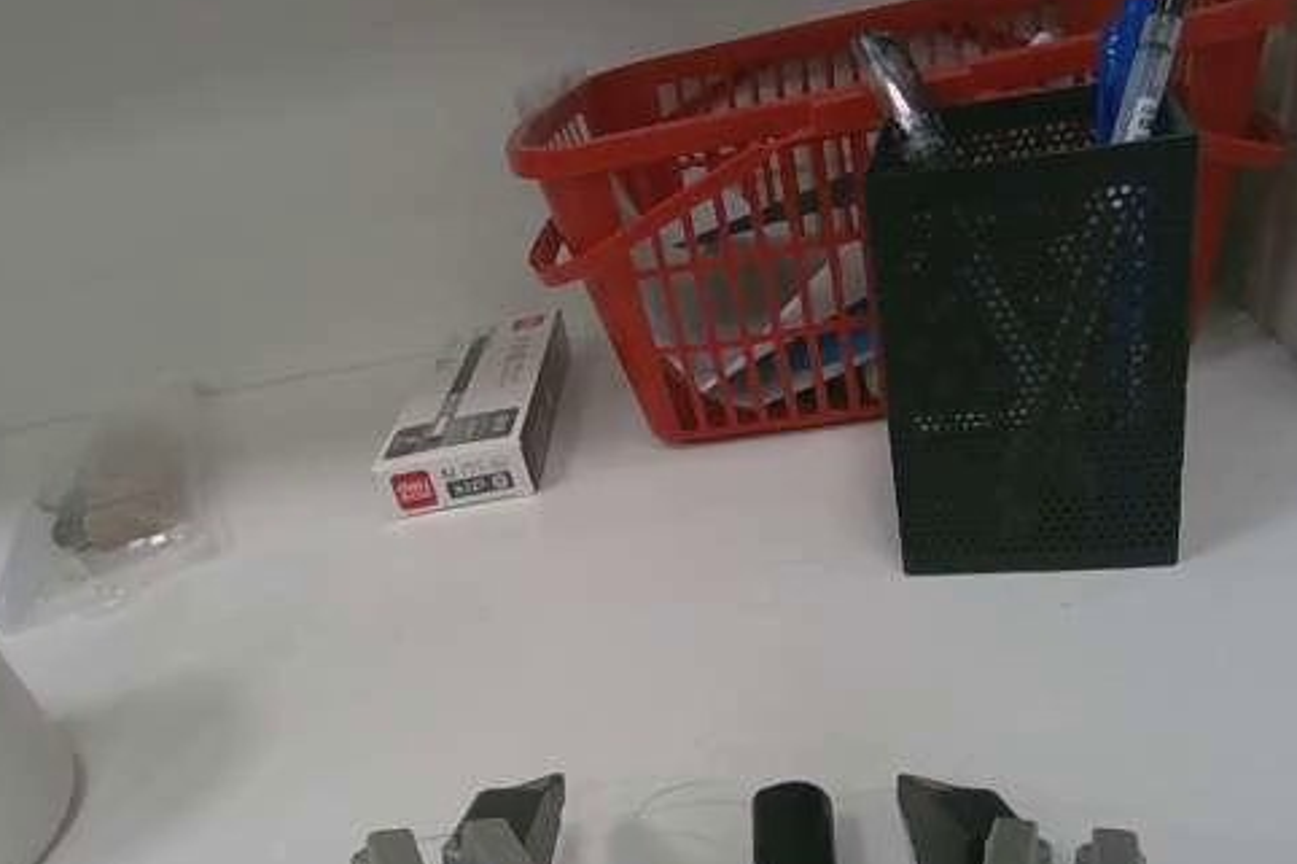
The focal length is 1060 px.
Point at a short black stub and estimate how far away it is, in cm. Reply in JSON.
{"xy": [789, 841], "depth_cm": 20.7}
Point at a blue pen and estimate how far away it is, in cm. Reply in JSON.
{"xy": [1118, 71], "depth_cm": 26.2}
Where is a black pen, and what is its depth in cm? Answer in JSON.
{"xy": [894, 90], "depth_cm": 28.5}
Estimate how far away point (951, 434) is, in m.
0.27
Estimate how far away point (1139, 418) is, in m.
0.26
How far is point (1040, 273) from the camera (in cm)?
24.5
